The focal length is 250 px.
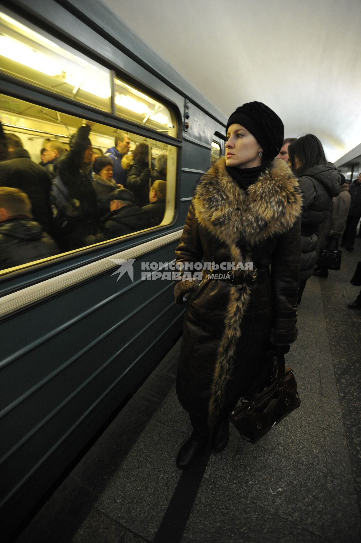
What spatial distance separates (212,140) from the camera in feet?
9.63

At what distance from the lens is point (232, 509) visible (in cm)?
138

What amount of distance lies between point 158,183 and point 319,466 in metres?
2.32

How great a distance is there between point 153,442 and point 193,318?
1.05 metres

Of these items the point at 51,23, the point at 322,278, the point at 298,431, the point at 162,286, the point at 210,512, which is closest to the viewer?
the point at 51,23

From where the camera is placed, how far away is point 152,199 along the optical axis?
2117mm

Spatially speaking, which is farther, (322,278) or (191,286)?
(322,278)

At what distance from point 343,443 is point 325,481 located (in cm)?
35

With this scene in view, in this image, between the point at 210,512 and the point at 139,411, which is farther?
the point at 139,411

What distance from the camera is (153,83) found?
1.71 metres

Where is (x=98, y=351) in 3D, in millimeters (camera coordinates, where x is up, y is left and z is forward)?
(-510, 525, 1601)

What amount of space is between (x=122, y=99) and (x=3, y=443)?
6.12 feet

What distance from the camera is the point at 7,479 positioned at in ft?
3.70

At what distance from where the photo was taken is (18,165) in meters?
1.04

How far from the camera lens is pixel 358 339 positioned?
2883 millimetres

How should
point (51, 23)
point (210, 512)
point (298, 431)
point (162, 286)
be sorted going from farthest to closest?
point (162, 286) > point (298, 431) > point (210, 512) > point (51, 23)

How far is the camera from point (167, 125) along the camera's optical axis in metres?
2.04

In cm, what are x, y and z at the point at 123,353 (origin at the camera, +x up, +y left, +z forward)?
(-62, 42, 188)

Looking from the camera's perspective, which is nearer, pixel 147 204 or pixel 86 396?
pixel 86 396

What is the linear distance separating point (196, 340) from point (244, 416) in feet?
1.68

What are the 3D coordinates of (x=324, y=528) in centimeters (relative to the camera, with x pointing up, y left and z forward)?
(-133, -75, 130)

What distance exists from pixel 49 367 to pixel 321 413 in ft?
6.57

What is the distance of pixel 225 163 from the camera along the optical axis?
1.20m
